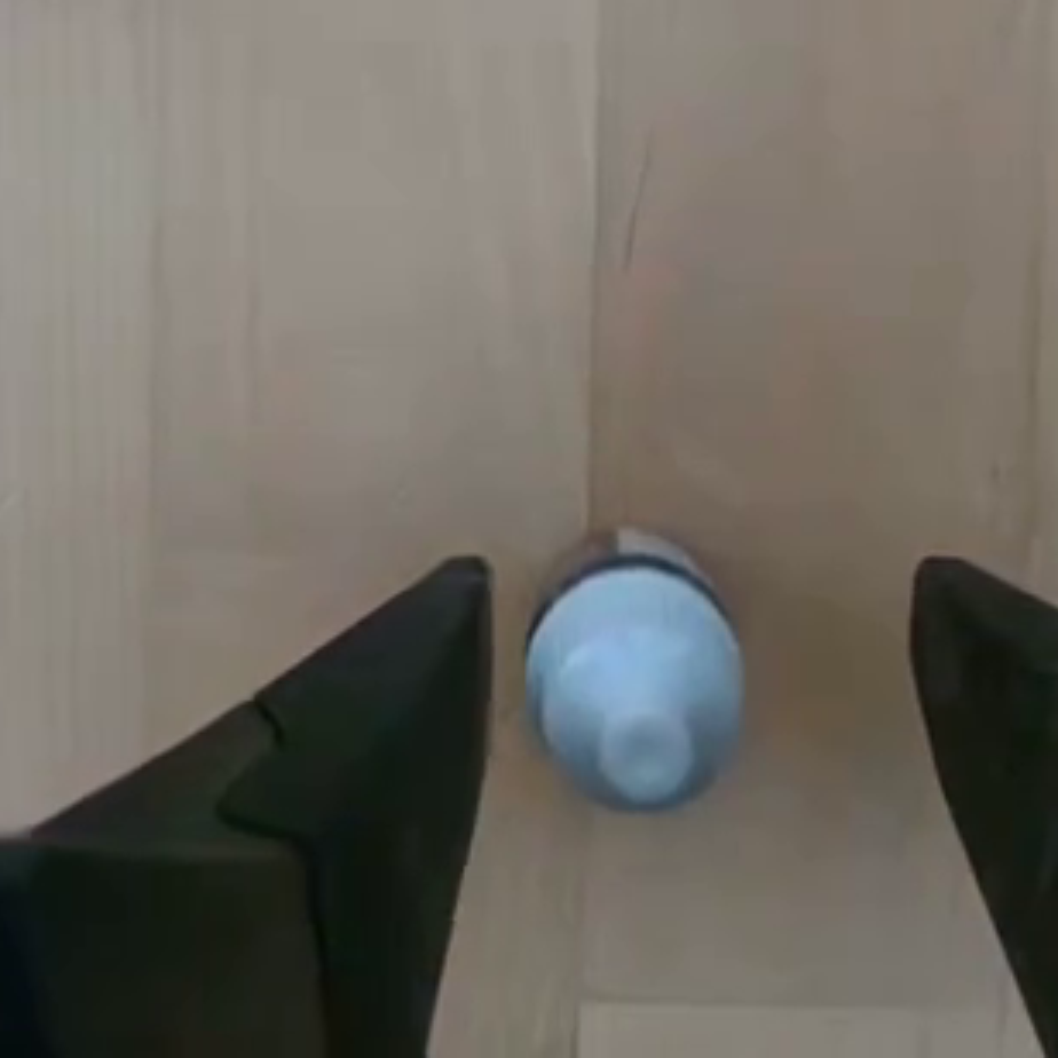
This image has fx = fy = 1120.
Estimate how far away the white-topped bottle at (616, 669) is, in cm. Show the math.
Actual span ≈ 1.7 cm
Endpoints: (527, 669), (740, 669)
Span in the image = 740 − 527 = 213 px
Depth = focal length × actual span ÷ span in the image = 1120 × 1.7 ÷ 213 = 8.9 cm
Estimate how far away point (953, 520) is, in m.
0.119
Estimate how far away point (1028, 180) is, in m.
0.118
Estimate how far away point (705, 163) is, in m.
0.118
